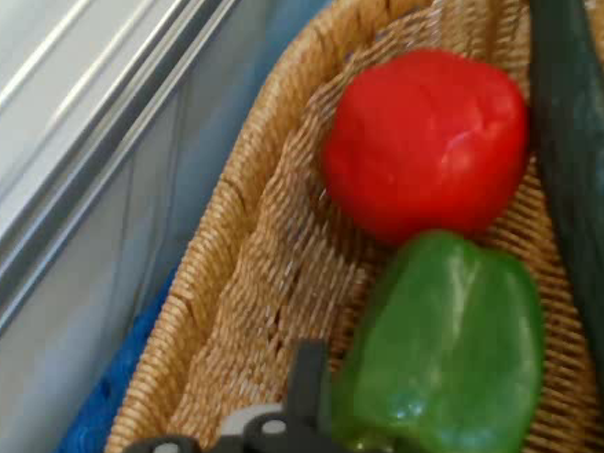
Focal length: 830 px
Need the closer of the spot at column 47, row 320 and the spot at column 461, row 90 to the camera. The spot at column 461, row 90.
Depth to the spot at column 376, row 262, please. 34.3 cm.
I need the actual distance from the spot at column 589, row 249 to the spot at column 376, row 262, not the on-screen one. 9.7 cm.
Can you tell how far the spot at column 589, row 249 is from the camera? 27.1 cm.
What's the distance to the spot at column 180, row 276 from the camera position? 26.6 cm.
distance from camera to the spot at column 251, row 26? 66.6 cm.
